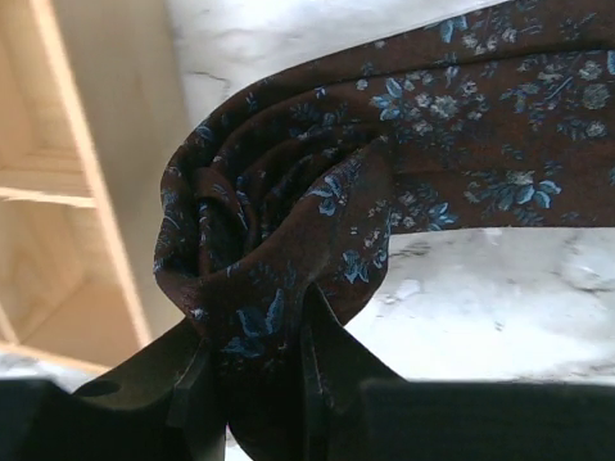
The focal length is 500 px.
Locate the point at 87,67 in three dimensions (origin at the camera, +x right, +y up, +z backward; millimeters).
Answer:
(-63, 47, -141)

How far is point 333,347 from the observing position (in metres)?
0.093

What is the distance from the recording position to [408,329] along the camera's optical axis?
0.707 ft

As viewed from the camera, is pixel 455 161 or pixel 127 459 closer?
pixel 127 459

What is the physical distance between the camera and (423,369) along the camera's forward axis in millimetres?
224

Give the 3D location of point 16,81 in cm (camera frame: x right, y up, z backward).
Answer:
(-12.3, 6.3, -20.6)

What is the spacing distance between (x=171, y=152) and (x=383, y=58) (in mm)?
84

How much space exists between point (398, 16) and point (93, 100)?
0.095 meters

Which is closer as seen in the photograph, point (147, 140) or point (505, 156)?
point (505, 156)

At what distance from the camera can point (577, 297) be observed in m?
0.183

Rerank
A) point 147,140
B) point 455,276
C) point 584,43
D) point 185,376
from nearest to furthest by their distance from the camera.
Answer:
point 185,376
point 584,43
point 147,140
point 455,276

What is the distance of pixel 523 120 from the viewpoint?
143 millimetres

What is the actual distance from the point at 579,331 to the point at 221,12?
0.174 metres

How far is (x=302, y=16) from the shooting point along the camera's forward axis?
162mm

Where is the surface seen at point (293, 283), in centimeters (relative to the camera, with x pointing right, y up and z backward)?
(-0.3, -1.1, -10.3)

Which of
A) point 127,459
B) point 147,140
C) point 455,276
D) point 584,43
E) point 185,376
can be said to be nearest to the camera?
point 127,459

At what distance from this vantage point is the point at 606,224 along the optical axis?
15.6 cm

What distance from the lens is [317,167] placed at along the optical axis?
15.2 centimetres

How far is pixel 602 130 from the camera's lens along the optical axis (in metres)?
0.140

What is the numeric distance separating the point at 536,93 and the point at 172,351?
117 mm

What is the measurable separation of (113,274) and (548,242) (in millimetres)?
198

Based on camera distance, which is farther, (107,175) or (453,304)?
(453,304)

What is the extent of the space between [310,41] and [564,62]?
2.99 inches
